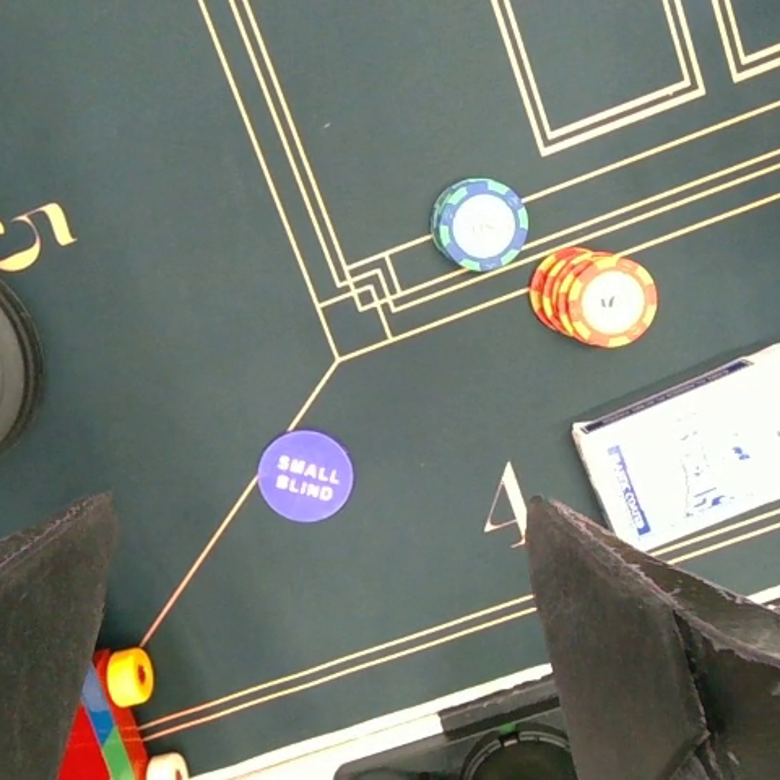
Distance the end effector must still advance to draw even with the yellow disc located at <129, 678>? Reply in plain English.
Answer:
The fingertips would draw even with the yellow disc located at <129, 678> after a forward move of 4.7 centimeters.
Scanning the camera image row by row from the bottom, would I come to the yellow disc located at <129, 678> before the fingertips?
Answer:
Yes.
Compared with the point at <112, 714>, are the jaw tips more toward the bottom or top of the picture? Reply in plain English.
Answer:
The jaw tips are nearer the top of the picture than the point at <112, 714>.
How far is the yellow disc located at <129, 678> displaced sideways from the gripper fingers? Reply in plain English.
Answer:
Measured left/right from the fingertips, the yellow disc located at <129, 678> sits 10.7 centimeters left.
